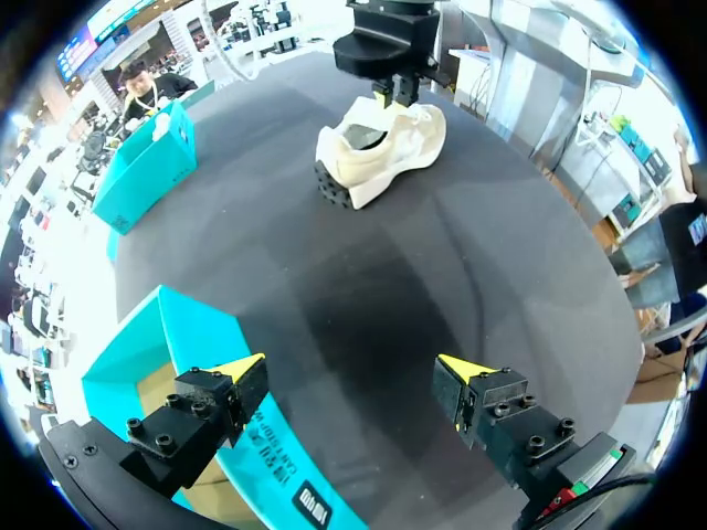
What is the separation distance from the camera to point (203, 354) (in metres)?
0.180

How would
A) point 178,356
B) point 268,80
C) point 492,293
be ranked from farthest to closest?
point 268,80, point 492,293, point 178,356

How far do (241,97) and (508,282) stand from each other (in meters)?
0.930

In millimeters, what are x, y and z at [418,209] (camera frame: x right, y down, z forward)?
(100, -92, 334)

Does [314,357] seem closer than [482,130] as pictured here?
Yes

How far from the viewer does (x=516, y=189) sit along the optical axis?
0.337 m

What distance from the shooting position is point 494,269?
0.288 metres

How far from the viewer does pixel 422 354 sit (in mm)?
259

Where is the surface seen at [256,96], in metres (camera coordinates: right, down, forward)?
(-0.312, -0.574, 0.568)

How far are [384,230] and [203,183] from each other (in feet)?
1.336

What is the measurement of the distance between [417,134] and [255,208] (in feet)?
0.956

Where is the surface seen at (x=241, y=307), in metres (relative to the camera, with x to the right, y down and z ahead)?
(-0.156, 0.053, 0.303)

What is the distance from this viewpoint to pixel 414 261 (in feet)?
0.999

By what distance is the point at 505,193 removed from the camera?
33.4cm

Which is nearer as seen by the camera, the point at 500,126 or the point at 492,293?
the point at 492,293

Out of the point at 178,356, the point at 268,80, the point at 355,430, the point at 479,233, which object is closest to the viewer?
the point at 178,356

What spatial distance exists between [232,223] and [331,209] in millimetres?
176

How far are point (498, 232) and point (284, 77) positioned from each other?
0.853m

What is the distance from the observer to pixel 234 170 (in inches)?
16.40

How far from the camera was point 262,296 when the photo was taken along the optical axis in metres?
0.306

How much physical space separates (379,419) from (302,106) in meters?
0.674

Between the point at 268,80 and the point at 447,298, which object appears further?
the point at 268,80

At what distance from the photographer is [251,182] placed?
39.4cm
